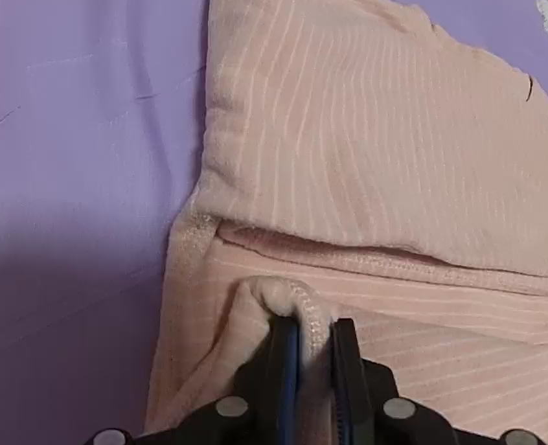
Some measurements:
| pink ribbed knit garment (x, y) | (x=401, y=146) |
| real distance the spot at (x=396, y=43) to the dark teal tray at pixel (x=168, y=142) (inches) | can't see any dark teal tray |
